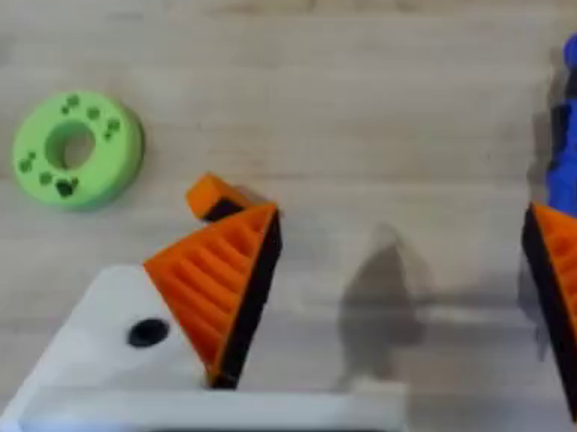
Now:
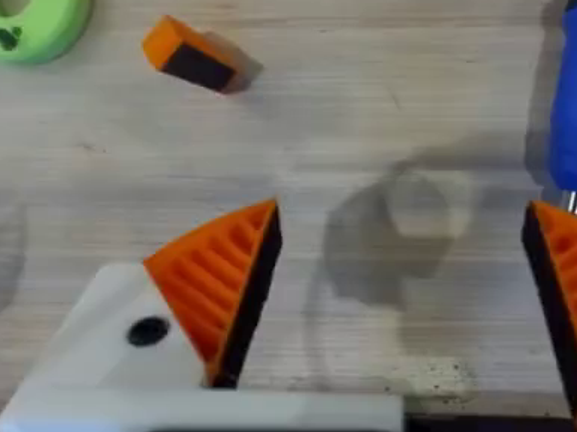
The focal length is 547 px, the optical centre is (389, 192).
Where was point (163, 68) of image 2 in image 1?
[204, 216]
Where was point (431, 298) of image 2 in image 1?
out of view
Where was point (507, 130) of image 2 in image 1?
[501, 271]
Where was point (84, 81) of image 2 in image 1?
[126, 225]
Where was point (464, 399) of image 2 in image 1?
out of view
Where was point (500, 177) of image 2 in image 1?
[496, 316]
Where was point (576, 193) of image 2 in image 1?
hidden
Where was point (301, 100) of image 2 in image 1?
[317, 244]
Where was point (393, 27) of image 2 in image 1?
[400, 182]
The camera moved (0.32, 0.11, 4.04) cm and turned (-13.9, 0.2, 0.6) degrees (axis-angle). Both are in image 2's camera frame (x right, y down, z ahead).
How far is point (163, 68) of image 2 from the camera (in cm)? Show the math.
Same point in image 1: (204, 216)
Lens distortion: small
Without the rotation = (204, 216) rotated by (13.9, -0.2, -0.6) degrees = (198, 84)
Disparity in x = 198 − 163 = 35 px
Pixels from centre = 198 − 389 = -191 px
Depth = (focal length × move right − pixels from centre × move ahead) ÷ disparity = (547 × 0.32 − (-191) × 4.04) ÷ 35 = (175.04 − (-771.64)) ÷ 35 = 946.68 ÷ 35 = 27.0 cm
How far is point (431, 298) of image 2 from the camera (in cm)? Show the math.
Same point in image 1: out of view, so can't triangulate
Depth by eye ≈ 34.6 cm
